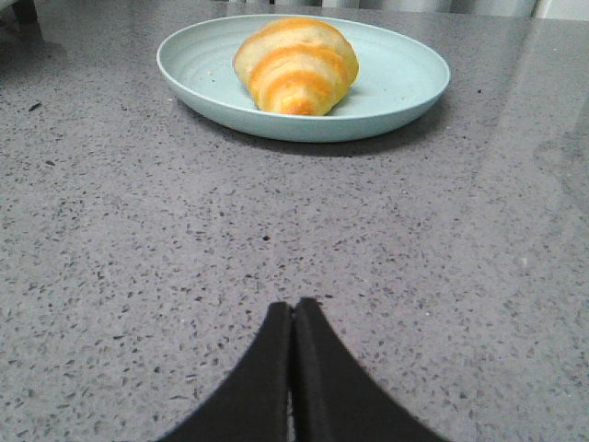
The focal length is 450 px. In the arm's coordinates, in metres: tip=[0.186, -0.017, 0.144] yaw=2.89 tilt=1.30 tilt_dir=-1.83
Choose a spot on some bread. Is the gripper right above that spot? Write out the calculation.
Bread: at (297, 64)
Going straight down, the gripper lands at: (299, 417)
Error right in the image ≈ 0.003 m
Error up in the image ≈ 0.199 m
Image right, in the arm's axes = (cos(yaw), sin(yaw)) = (cos(2.89), sin(2.89)) = (-0.969, 0.249)
Image up, in the arm's axes = (-sin(yaw), cos(yaw)) = (-0.249, -0.969)
Move = error right × image right + error up × image up = 0.003 × (-0.969, 0.249) + 0.199 × (-0.249, -0.969) = (-0.052, -0.192) m
New position = tip + move = (0.186, -0.017) + (-0.052, -0.192) = (0.134, -0.209) m
Length of the move = √((-0.052)² + (-0.192)²) = 0.199 m
Lined up (within 0.02 m)? 0.199 ≥ 0.02, so no
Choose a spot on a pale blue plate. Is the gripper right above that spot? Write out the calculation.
Pale blue plate: at (406, 82)
Going straight down, the gripper lands at: (299, 417)
Error right in the image ≈ 0.088 m
Error up in the image ≈ 0.261 m
Image right, in the arm's axes = (cos(yaw), sin(yaw)) = (cos(2.89), sin(2.89)) = (-0.969, 0.249)
Image up, in the arm's axes = (-sin(yaw), cos(yaw)) = (-0.249, -0.969)
Move = error right × image right + error up × image up = 0.088 × (-0.969, 0.249) + 0.261 × (-0.249, -0.969) = (-0.150, -0.231) m
New position = tip + move = (0.186, -0.017) + (-0.150, -0.231) = (0.036, -0.248) m
Length of the move = √((-0.150)² + (-0.231)²) = 0.275 m
Lined up (within 0.02 m)? 0.275 ≥ 0.02, so no
